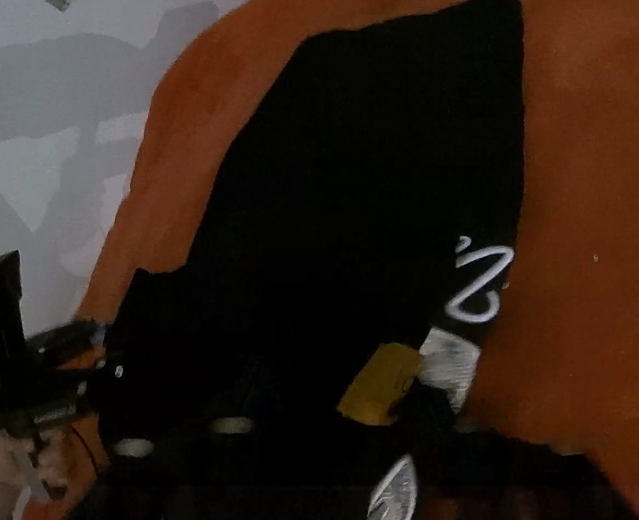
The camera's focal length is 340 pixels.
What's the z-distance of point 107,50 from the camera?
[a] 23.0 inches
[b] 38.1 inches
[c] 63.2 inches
a
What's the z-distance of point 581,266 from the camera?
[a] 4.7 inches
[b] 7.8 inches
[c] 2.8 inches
a
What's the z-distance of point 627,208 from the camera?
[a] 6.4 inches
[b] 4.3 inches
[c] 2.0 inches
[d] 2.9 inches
b
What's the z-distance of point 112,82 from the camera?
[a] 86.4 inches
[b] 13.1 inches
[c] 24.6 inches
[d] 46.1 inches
c
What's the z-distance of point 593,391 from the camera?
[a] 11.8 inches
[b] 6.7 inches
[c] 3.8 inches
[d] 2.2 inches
c
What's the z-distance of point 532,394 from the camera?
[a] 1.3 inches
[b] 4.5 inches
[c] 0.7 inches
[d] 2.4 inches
b
